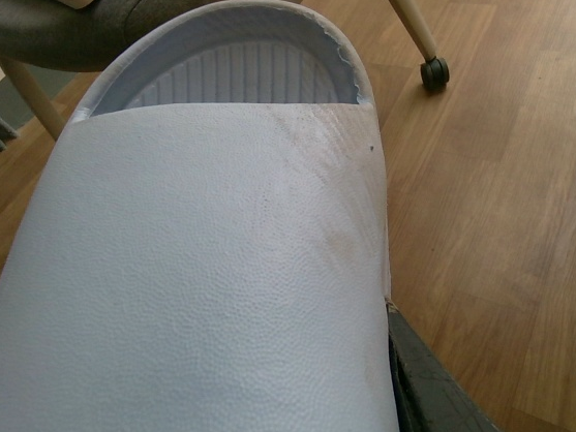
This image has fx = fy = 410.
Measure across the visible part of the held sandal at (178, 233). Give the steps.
True size ≈ 6.8 cm
Opposite edges: (18, 233), (385, 233)
Apparent size = 385 - 18 = 367 px
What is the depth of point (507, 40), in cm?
76.9
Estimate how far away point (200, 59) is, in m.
0.101
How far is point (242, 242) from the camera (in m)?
0.064
